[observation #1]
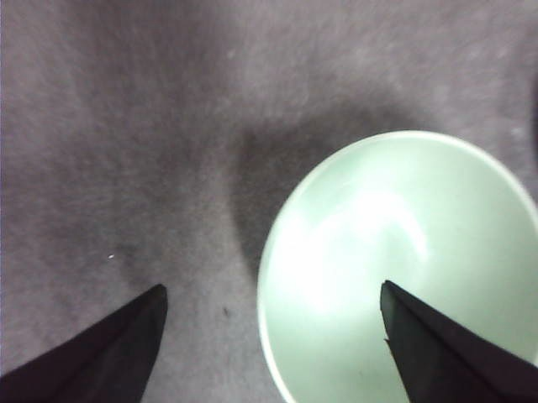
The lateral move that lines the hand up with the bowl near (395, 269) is 64 mm right.
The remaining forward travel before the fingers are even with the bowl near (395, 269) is 77 mm.
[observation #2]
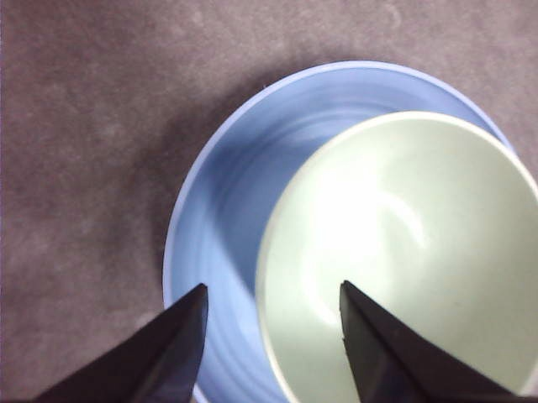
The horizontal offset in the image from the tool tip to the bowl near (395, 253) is 65 mm right.
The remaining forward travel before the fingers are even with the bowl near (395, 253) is 82 mm.
